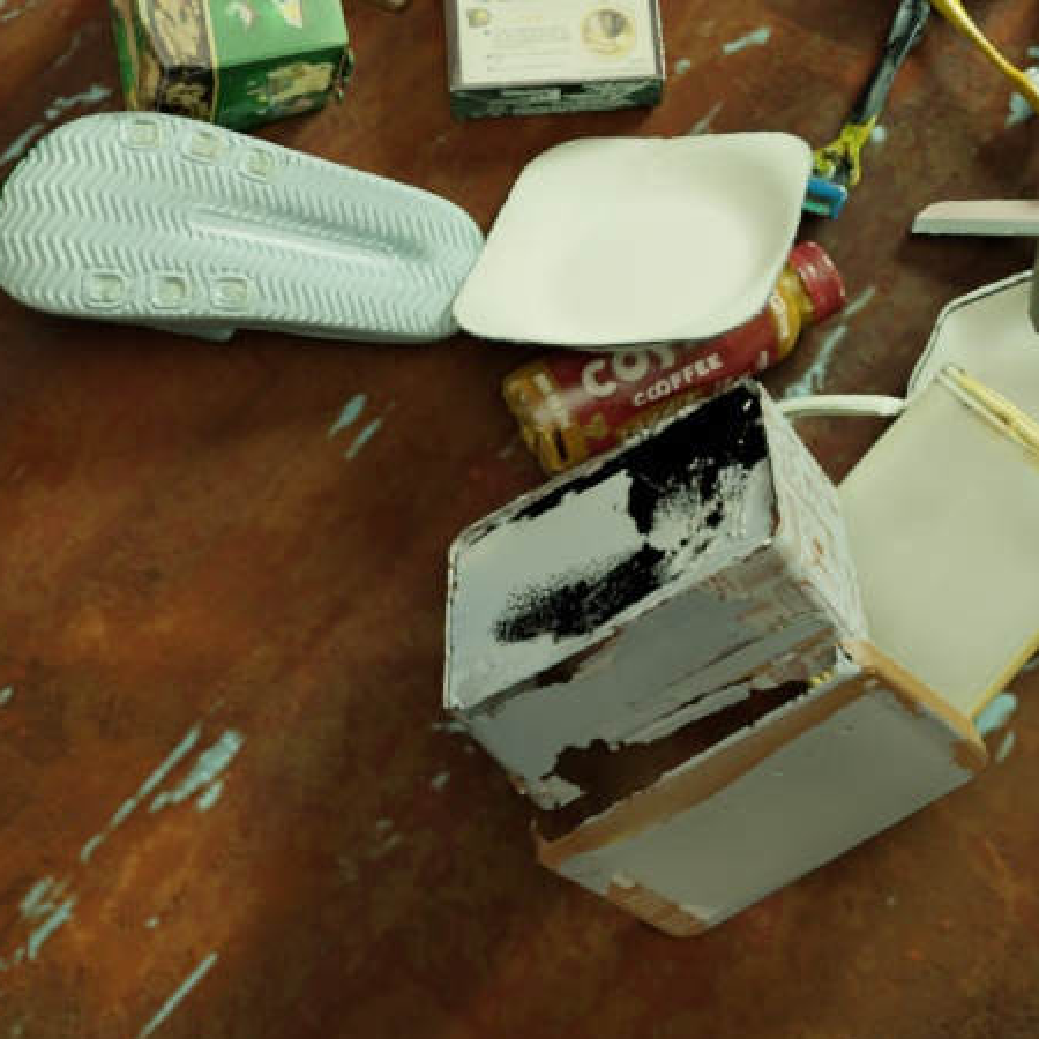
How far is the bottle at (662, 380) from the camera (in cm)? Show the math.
Edge pixels: (519, 430), (840, 272)
Physical span ≈ 17.9 cm
Span in the image = √((840 - 519)² + (430 - 272)²) = 358 px
Focal length ≈ 2120 px
Distance = focal length · physical span / span in the image = 2120 · 17.9 / 358 = 106.0 cm
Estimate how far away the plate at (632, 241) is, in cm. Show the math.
Edge pixels: (481, 247), (796, 236)
Physical span ≈ 15.7 cm
Span in the image = √((796 - 481)² + (247 - 236)²) = 315 px
Distance = focal length · physical span / span in the image = 2120 · 15.7 / 315 = 105.7 cm
